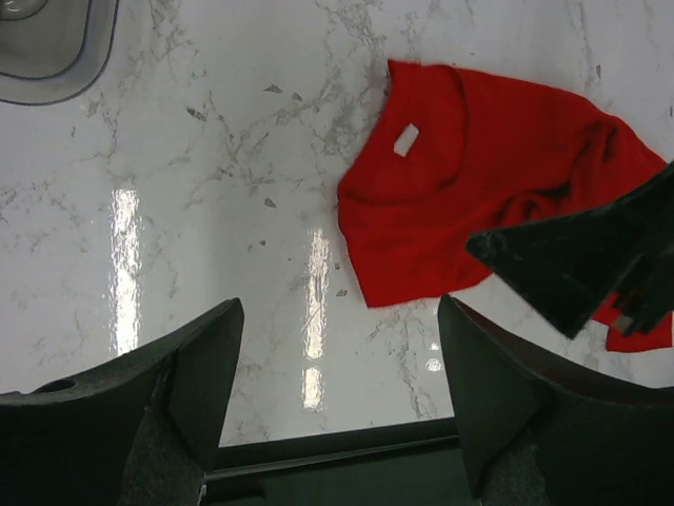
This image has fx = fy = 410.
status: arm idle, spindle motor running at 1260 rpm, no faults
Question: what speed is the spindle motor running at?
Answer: 1260 rpm

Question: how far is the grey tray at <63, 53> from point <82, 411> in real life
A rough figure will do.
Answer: 0.31 metres

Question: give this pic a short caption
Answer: red cloth on a marbled surface

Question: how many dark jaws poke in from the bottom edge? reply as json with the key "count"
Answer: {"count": 2}

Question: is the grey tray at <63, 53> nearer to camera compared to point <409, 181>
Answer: yes

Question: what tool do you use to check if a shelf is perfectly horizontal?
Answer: a spirit level

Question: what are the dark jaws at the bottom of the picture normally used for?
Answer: they're used for gripping and picking things up.

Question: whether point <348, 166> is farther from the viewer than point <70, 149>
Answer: yes

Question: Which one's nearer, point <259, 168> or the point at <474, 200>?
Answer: point <259, 168>

